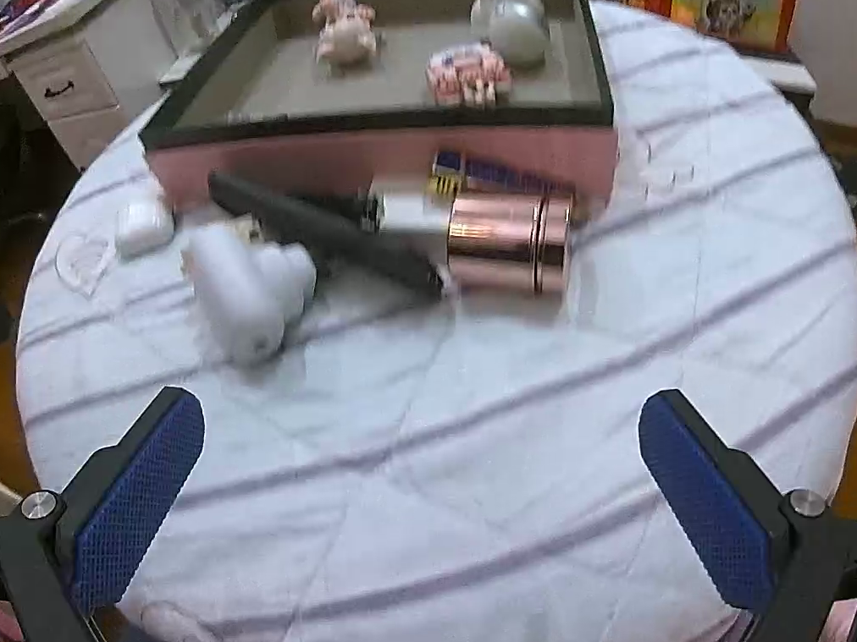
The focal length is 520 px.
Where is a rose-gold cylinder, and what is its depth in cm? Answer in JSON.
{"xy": [505, 241], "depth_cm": 21.9}
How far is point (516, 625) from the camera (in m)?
0.146
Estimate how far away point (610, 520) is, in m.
0.165
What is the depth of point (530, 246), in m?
0.215
